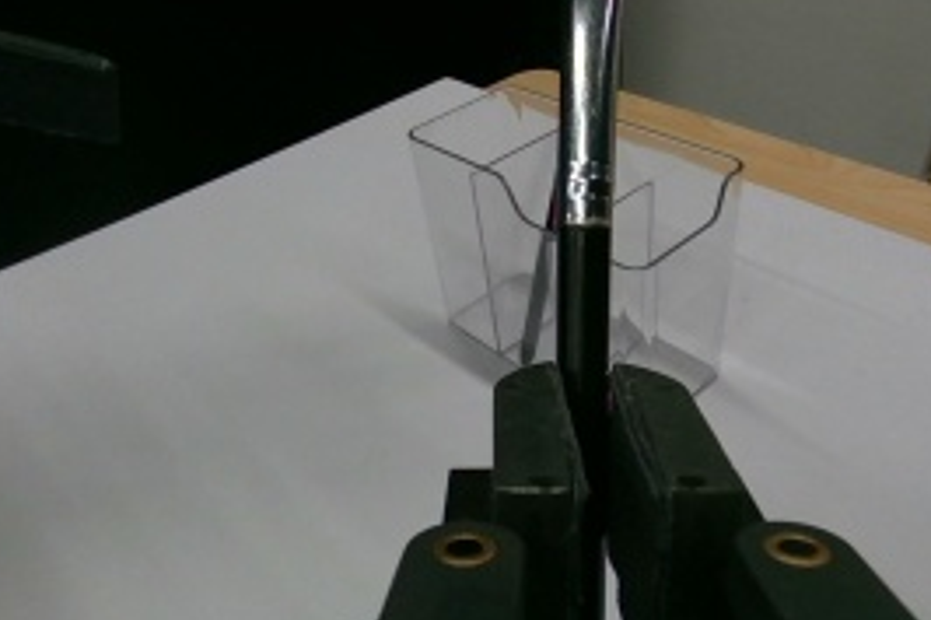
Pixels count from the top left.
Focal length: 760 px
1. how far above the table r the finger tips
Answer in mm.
The fingertips are 152 millimeters off the table.
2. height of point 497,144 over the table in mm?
Relative to the table, the height of point 497,144 is 82 millimeters.
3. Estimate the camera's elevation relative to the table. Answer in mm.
The camera is 233 millimeters above the table.
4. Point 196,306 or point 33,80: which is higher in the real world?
Of point 196,306 and point 33,80, point 33,80 is higher.
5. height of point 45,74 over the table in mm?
Relative to the table, the height of point 45,74 is 165 millimeters.
